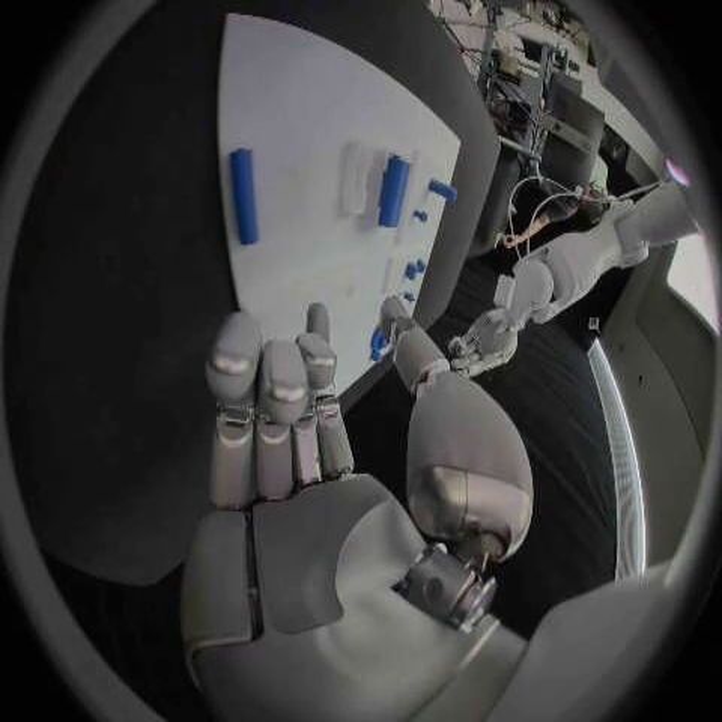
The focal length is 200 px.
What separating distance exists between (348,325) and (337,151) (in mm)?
176

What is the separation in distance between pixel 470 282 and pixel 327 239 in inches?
86.13

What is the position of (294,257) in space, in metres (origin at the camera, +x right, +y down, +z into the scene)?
(-0.054, -0.071, 0.163)

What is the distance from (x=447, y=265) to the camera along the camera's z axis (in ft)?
1.772

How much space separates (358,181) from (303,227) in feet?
0.214

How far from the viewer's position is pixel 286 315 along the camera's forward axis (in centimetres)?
18.9

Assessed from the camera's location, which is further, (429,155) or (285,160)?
(429,155)

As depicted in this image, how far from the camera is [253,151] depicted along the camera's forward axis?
92 millimetres

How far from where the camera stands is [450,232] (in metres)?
0.424

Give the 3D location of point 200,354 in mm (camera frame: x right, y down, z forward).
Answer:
(-124, -4, 134)

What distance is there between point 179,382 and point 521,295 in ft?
1.592

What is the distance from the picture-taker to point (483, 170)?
0.399m

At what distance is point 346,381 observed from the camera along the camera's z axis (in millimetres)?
369

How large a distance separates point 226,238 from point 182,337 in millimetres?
66

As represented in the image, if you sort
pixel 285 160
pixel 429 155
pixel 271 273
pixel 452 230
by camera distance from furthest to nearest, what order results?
pixel 452 230
pixel 429 155
pixel 271 273
pixel 285 160

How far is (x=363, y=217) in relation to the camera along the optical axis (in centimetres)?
19.6

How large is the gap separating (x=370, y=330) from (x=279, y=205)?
23.5 cm

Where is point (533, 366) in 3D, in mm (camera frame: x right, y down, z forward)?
(1575, 46, 1378)

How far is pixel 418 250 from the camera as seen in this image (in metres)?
0.329

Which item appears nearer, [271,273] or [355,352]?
[271,273]

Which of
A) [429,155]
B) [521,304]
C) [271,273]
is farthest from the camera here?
[521,304]

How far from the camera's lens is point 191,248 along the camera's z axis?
96 mm

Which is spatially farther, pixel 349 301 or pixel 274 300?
pixel 349 301
